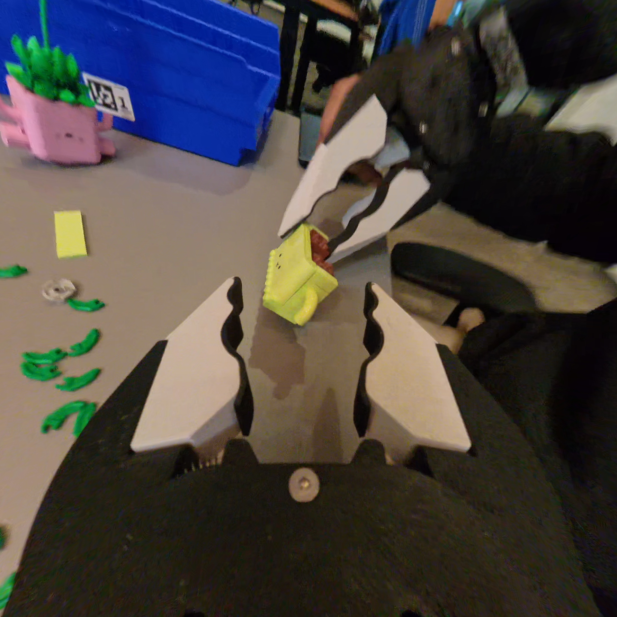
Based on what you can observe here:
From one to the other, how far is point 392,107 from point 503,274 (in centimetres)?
32.2

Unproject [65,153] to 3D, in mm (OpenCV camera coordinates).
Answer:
(-211, -135, 225)

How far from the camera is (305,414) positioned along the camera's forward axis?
16.9 centimetres

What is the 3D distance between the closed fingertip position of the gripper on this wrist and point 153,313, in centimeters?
11.3

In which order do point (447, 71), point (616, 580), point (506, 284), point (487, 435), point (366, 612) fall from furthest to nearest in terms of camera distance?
point (506, 284)
point (447, 71)
point (616, 580)
point (487, 435)
point (366, 612)

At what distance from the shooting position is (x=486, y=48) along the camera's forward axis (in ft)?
0.488

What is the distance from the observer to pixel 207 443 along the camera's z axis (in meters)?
0.063

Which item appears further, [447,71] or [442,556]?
[447,71]

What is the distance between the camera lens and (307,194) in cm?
17.1

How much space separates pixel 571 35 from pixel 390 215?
0.104 metres

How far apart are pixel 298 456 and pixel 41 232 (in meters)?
0.244

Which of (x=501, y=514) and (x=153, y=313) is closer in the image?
(x=501, y=514)

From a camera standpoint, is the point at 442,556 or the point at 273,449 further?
the point at 273,449

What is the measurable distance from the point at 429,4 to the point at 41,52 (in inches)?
76.64

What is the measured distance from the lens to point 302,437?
0.526ft

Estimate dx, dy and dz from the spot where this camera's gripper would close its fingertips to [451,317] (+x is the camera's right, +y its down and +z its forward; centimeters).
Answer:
(22.3, 2.8, 25.0)

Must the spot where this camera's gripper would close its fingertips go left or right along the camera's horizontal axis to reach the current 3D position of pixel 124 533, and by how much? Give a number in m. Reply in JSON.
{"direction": "left", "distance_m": 0.031}

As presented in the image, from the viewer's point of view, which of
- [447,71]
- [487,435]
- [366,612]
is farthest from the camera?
[447,71]

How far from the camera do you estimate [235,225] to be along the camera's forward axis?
0.255 m

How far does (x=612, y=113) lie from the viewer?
6.108ft

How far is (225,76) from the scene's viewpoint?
238 millimetres

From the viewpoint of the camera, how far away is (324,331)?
21.0cm

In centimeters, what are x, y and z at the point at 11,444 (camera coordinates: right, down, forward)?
(-14.2, 6.5, 12.4)

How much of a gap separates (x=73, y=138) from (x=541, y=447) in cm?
42.3

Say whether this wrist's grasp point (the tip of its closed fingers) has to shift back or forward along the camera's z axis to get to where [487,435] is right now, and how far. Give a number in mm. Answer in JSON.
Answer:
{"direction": "back", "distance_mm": 90}

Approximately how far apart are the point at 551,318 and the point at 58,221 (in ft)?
1.376

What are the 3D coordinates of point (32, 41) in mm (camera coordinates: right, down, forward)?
(-204, -197, 191)
